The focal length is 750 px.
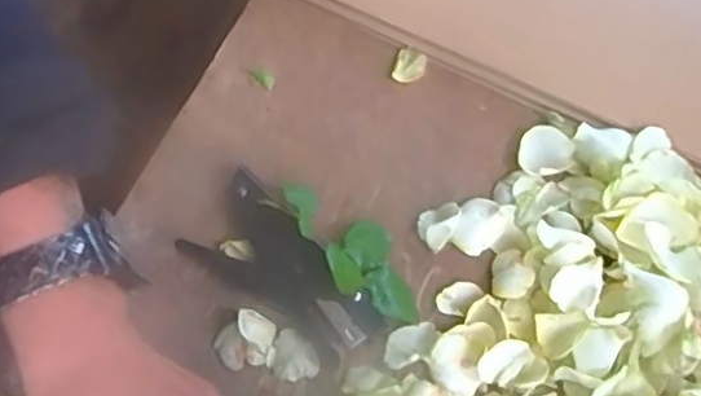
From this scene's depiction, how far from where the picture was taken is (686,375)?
1.602 feet

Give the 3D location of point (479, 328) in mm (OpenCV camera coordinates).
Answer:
(88, 89, 511)

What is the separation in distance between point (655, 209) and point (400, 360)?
206 millimetres

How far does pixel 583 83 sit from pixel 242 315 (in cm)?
30.6

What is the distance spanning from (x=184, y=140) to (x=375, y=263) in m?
0.172

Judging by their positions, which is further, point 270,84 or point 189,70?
point 189,70

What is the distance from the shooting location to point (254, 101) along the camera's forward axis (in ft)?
1.878

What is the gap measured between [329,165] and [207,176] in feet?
0.297

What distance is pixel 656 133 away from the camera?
0.551 m

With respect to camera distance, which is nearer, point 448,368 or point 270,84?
point 448,368

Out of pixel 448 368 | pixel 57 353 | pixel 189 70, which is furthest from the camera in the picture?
pixel 189 70

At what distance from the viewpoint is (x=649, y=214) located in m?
0.525

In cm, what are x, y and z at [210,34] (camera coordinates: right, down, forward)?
(-26.8, -31.3, 143.1)

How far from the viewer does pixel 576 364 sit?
0.493m

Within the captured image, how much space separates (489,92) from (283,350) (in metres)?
0.253

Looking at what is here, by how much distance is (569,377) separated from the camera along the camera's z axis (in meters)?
0.494

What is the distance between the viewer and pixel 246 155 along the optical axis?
0.558 metres

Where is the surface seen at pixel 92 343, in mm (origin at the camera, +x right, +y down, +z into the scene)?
(-109, 62, 315)

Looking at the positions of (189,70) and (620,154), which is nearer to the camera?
(620,154)

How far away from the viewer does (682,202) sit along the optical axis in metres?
0.521

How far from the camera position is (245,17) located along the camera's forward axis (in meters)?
0.590

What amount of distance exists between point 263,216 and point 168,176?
8.1 cm

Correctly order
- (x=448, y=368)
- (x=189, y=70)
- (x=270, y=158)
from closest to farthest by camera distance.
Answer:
(x=448, y=368)
(x=270, y=158)
(x=189, y=70)
